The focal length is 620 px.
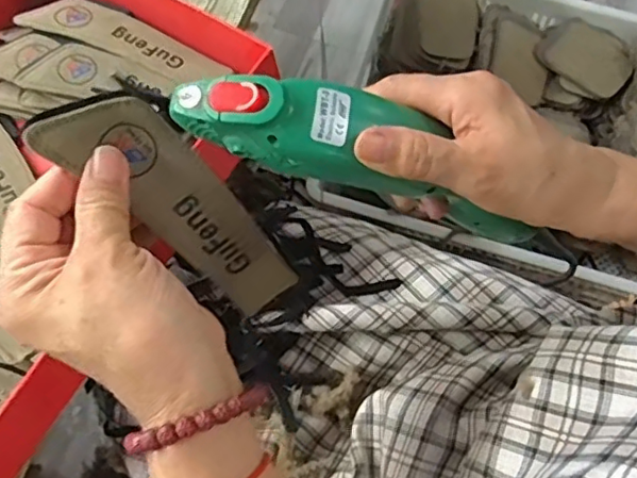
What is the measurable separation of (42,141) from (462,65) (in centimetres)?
73.1

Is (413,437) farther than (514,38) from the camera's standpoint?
No

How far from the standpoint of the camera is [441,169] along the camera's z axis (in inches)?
10.44

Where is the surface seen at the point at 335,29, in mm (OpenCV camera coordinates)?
(36, -394, 1144)

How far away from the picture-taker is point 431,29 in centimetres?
87.5

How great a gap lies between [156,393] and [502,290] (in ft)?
1.00

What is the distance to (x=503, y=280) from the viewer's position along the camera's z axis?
1.596ft

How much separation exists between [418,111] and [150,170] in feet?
0.42

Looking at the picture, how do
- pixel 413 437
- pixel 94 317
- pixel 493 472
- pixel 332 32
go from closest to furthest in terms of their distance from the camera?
1. pixel 94 317
2. pixel 493 472
3. pixel 413 437
4. pixel 332 32

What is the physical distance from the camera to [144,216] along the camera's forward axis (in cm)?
30.0

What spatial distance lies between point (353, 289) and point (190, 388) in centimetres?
25.9

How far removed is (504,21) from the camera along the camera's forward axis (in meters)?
0.87

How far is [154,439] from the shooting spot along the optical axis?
24.7cm

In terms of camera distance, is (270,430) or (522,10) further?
(522,10)

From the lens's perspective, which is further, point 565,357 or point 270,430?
point 270,430

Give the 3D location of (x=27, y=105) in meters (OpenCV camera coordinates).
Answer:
(-0.209, -0.098, 0.475)

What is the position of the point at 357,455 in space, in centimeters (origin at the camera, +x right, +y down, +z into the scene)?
(2.9, 14.7, 42.8)

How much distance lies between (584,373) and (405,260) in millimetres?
220

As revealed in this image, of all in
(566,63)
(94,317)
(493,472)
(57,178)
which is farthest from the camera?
(566,63)

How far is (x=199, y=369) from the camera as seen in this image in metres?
0.26

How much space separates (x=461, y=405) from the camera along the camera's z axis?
15.55 inches

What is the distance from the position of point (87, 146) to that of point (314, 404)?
0.829 ft

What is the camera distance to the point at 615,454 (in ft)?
0.80
